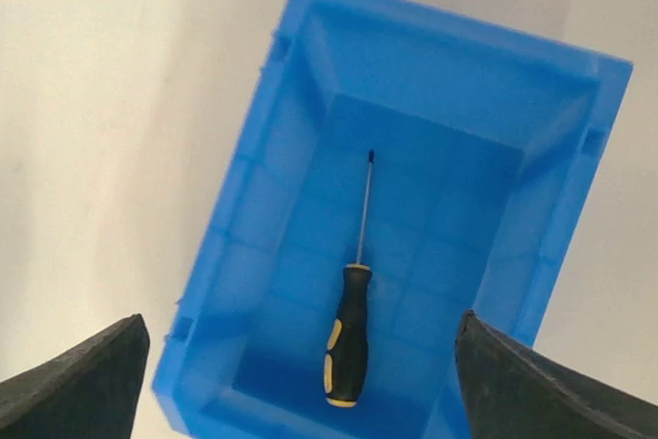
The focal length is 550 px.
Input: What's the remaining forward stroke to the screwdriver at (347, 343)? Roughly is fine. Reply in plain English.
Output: Something like 9 centimetres.
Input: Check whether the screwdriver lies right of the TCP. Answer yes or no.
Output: Yes.
